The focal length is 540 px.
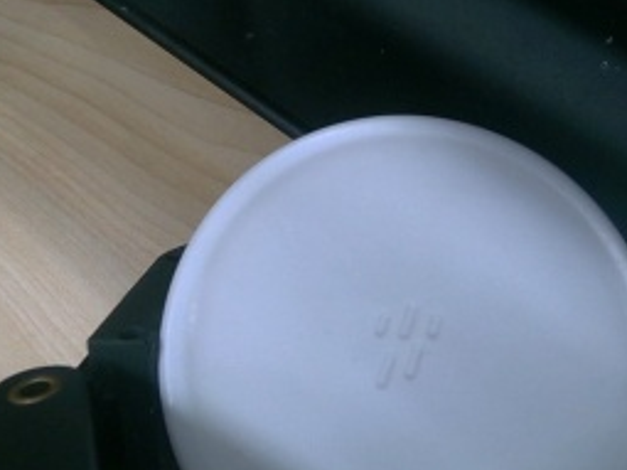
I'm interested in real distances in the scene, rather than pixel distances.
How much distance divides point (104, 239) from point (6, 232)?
40 millimetres

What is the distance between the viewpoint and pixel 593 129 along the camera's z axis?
0.189 metres

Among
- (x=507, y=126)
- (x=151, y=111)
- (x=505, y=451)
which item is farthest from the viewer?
(x=151, y=111)

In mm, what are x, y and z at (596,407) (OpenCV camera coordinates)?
(35, 22, 65)

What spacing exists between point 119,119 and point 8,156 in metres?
0.047

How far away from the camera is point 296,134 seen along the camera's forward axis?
192mm

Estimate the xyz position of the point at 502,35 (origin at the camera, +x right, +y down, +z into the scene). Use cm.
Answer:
(7.2, -7.6, 20.2)

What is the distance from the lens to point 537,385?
6.6cm

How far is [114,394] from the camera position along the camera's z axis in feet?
0.239

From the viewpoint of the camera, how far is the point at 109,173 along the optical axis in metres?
0.213

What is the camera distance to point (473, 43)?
202 mm

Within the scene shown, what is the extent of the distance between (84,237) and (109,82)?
0.066m

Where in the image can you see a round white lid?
(414,335)

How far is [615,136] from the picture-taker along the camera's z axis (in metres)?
0.188

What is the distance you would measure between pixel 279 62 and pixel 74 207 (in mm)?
97

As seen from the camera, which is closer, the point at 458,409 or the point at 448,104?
the point at 458,409

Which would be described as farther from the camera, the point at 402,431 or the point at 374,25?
the point at 374,25

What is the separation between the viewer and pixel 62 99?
0.223 metres
